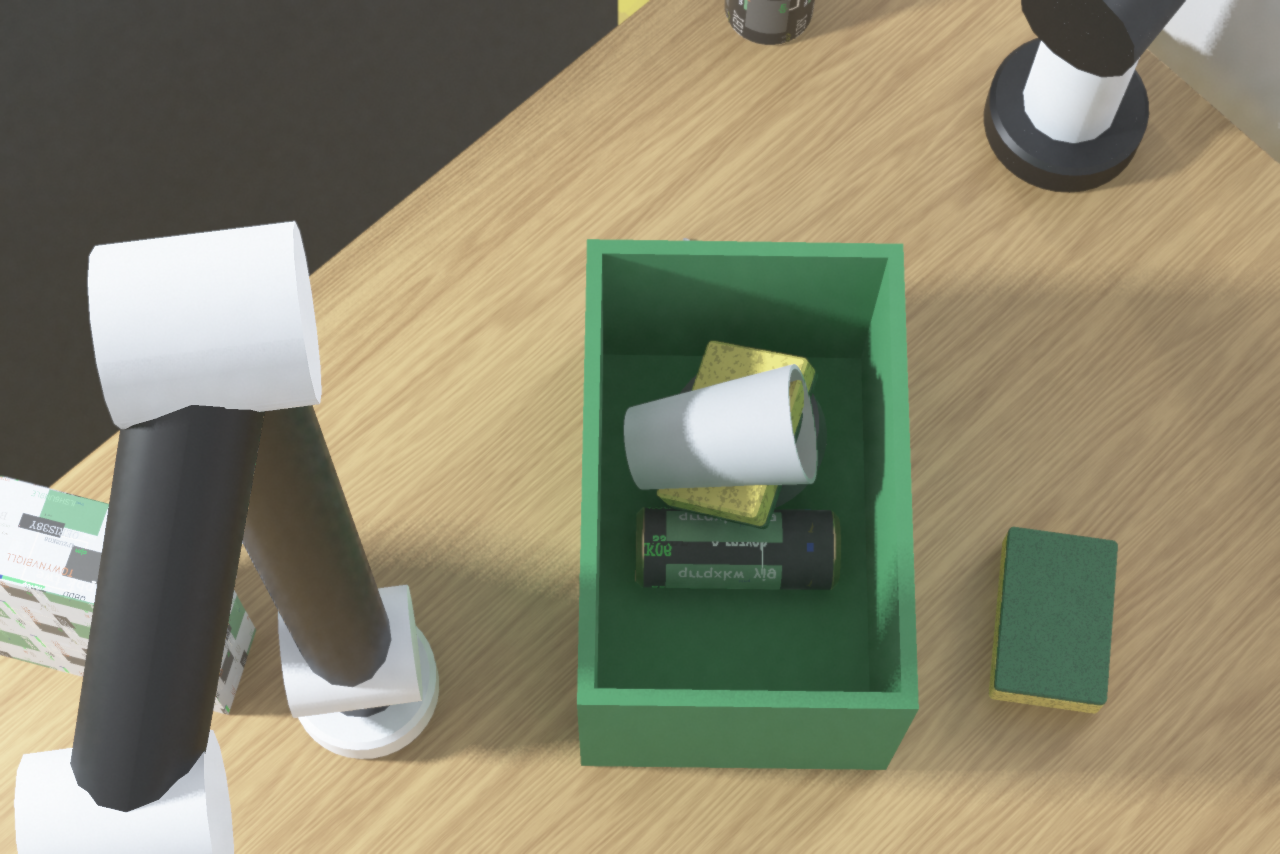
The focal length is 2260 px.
[request] What's the camera's distance to the sponge located at (1054,620)?
a. 0.82 m b. 1.49 m c. 2.72 m d. 0.45 m
[reply] b.
[request] depth from camera for the cup located at (723,436)
a. 1.41 m b. 2.77 m
[reply] a.
[request] which of point (157,363) and point (665,302) does the camera see from farther away
a. point (157,363) b. point (665,302)
[reply] b.
[request] How far apart, point to point, are the cup located at (723,436) and the sponge located at (1054,620)?
a. 0.26 m b. 0.38 m
[reply] a.
[request] Where along the depth axis is point (589,795), counting from the camera?
a. 1.48 m b. 0.33 m c. 0.16 m d. 0.70 m
[reply] a.
[request] By how much does the camera's distance to the can located at (738,551) exceed its distance to point (194,469)?
a. 0.58 m b. 0.14 m c. 0.28 m
[reply] a.
[request] From where this photo was taken, how far away is point (574,174)?
a. 2.58 m b. 1.63 m
[reply] b.
[request] Give the depth of point (315,290) relative to the camera.
a. 1.60 m b. 2.45 m
[reply] a.
